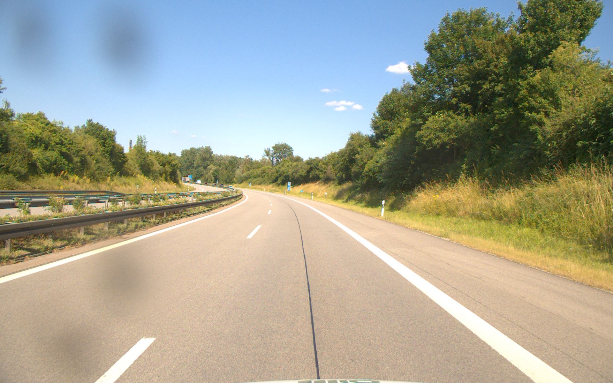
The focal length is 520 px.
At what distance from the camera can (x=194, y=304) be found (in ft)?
22.9

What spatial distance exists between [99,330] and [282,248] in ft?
26.6

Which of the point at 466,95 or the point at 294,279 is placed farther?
the point at 466,95

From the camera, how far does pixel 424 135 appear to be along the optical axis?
35.8m

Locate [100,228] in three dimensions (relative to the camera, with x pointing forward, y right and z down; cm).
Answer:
(1721, -704, 126)

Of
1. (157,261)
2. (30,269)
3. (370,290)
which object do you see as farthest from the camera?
(157,261)

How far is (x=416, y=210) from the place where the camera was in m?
37.2

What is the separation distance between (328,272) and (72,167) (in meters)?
55.2

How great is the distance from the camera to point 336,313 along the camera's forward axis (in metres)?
6.47

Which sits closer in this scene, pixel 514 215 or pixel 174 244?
pixel 174 244

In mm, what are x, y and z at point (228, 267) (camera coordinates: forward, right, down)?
(10303, -1654, 1514)

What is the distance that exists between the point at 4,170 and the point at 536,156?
39.8 metres

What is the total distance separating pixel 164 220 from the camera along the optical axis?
23.8m

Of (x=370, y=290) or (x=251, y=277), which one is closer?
(x=370, y=290)

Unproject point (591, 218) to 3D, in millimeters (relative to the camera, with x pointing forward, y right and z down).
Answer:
(16666, 9043, 923)

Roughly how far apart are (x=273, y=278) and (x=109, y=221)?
916 cm

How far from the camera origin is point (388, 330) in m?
5.75

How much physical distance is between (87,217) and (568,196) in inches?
638

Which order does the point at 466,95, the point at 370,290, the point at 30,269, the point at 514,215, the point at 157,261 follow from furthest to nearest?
the point at 466,95 > the point at 514,215 > the point at 157,261 > the point at 30,269 > the point at 370,290

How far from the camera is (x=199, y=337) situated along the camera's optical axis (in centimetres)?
550

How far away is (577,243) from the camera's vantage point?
51.6 feet

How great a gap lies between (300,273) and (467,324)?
13.8ft

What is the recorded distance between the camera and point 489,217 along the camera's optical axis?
79.8 feet
